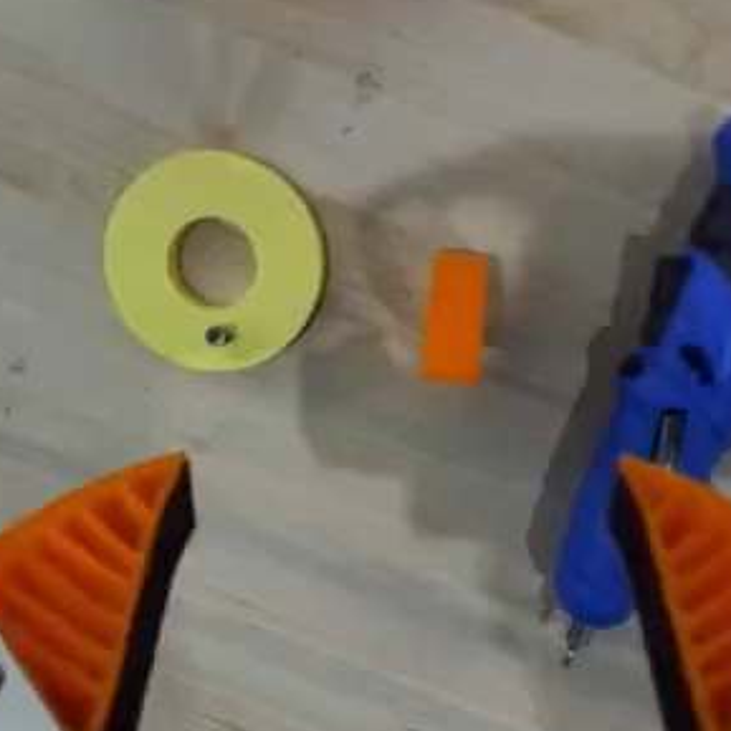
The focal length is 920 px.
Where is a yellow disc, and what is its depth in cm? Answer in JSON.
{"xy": [206, 183], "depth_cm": 36.8}
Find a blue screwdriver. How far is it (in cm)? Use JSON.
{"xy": [729, 284], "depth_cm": 34.3}
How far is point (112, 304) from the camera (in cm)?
39.7
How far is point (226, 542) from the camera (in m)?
0.42
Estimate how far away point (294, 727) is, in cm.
43.8
